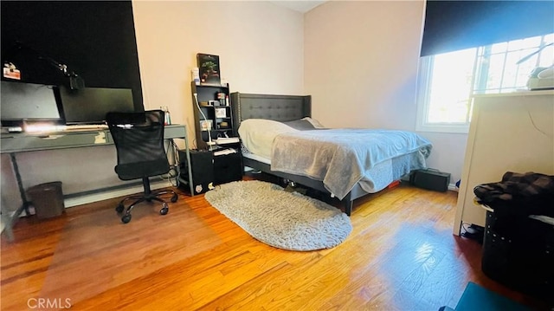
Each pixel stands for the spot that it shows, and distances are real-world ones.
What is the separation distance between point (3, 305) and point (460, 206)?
3.01 metres

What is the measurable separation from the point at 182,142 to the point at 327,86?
267 cm

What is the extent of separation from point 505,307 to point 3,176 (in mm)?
3979

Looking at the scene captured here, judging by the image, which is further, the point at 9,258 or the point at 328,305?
the point at 9,258

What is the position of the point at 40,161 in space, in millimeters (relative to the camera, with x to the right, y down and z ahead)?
(-2454, 63, 2248)

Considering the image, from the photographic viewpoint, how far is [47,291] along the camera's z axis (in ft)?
4.17

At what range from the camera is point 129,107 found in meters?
2.49

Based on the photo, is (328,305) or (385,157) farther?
(385,157)

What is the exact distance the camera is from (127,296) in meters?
1.22

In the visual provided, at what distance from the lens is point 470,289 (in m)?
1.23

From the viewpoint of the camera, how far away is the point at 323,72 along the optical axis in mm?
4008

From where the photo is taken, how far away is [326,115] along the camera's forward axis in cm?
407

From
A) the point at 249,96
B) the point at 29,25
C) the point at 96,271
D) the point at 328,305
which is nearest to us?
the point at 328,305

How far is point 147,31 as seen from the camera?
8.61 ft

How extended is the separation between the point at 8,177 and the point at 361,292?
3279 millimetres

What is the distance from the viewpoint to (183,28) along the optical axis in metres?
2.87

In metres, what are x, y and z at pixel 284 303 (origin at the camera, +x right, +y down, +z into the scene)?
(0.04, 0.79, 1.16)

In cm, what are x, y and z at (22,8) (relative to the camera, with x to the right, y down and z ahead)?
(-235, -136, 200)

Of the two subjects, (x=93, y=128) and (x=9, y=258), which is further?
(x=93, y=128)

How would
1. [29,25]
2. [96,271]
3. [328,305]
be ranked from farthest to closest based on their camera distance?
[29,25] → [96,271] → [328,305]

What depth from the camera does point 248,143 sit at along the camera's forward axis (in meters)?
3.12

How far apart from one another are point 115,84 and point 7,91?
0.83 m

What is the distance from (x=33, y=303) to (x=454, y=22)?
4.37 metres
